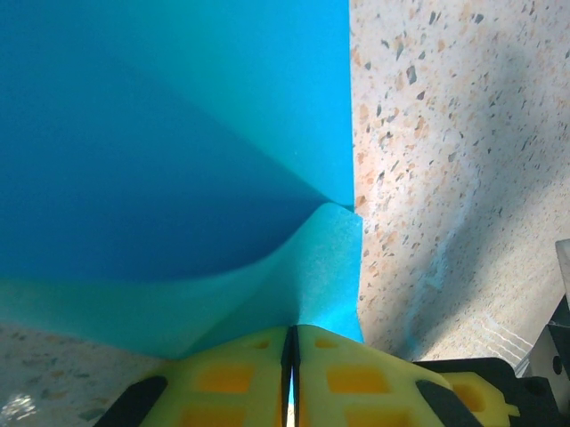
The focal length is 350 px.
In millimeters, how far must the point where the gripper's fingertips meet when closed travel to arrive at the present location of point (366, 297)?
33

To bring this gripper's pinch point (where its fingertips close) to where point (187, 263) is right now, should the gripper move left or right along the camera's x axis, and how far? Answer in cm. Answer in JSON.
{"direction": "left", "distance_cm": 1.9}

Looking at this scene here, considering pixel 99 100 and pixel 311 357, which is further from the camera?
pixel 311 357

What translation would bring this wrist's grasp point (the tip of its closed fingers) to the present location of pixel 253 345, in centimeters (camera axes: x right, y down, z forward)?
(-0.8, -0.5, -1.7)

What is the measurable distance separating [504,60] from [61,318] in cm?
13.2

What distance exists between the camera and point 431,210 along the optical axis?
0.12 m

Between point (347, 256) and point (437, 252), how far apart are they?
59 mm

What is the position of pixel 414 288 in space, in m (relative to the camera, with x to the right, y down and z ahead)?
(0.051, 0.030, 0.135)

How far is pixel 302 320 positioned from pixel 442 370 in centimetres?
8.0

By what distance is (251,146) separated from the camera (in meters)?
0.06

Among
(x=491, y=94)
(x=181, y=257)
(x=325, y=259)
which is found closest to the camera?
(x=181, y=257)

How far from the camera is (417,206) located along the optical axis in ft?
0.36

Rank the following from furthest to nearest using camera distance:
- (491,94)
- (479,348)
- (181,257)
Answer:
1. (479,348)
2. (491,94)
3. (181,257)

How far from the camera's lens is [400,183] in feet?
0.32

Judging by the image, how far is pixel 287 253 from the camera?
79 millimetres

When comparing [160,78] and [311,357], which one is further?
[311,357]

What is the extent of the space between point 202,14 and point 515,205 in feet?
0.59

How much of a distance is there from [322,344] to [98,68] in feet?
0.22

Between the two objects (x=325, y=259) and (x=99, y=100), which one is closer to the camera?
(x=99, y=100)

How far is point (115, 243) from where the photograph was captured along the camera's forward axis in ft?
0.18

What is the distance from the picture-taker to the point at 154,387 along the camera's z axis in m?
0.06

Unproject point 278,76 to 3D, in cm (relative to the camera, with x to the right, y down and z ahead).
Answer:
(-0.1, -2.4, 6.0)

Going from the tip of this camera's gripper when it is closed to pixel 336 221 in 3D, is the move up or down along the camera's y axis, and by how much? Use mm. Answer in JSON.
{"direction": "up", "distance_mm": 32}

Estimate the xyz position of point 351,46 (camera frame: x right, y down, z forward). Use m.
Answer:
(0.013, -0.032, 0.067)

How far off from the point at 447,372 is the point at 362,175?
0.10 metres

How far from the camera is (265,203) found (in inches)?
2.74

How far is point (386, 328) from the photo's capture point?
13.5 centimetres
